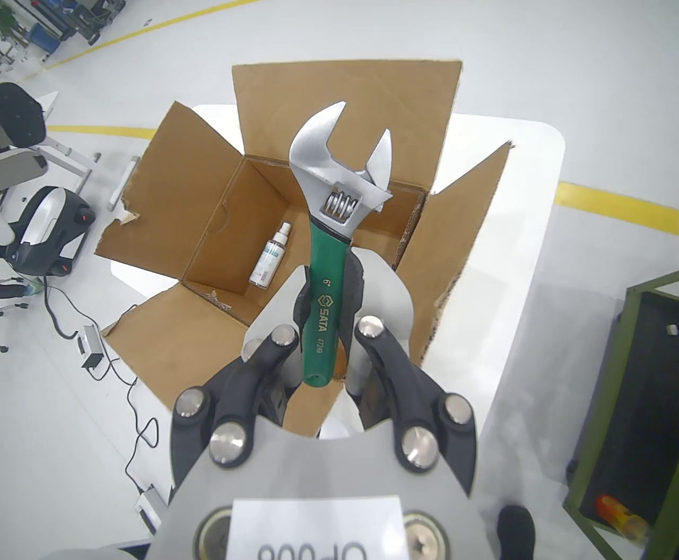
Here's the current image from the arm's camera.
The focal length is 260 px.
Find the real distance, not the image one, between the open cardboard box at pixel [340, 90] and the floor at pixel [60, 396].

approx. 240.9 cm

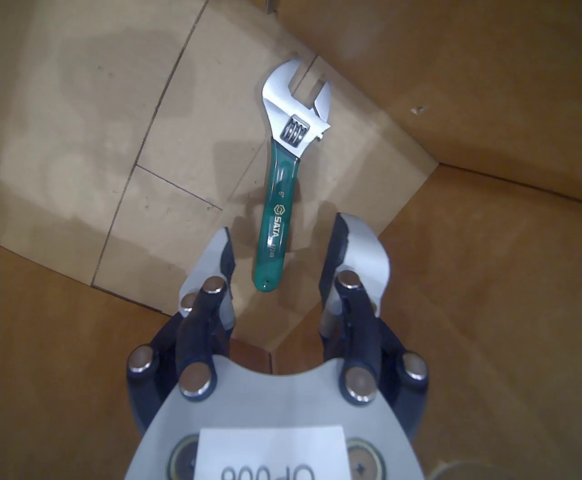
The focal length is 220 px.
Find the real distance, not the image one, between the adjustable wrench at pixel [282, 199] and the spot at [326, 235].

approx. 4.5 cm

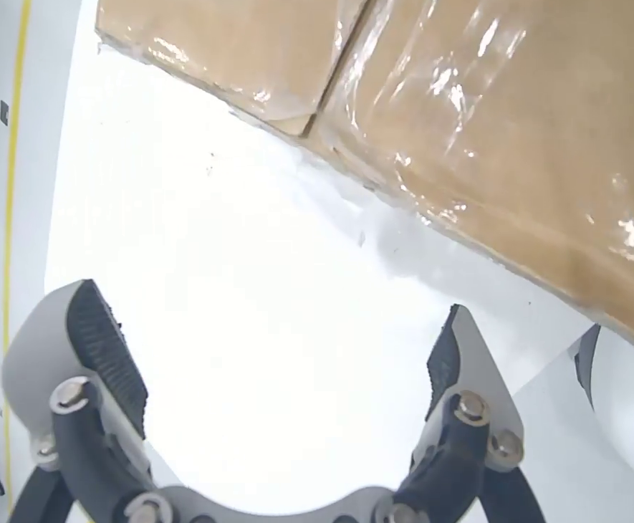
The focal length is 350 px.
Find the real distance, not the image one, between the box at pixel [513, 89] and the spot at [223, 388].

approx. 38.0 cm

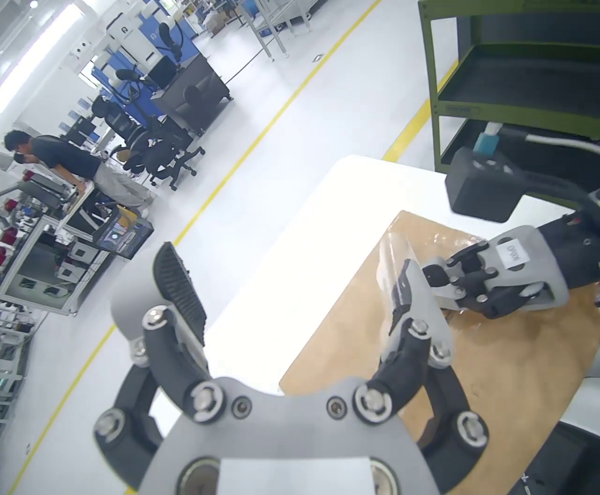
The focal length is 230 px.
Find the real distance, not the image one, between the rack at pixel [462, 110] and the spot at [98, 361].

approx. 317.4 cm

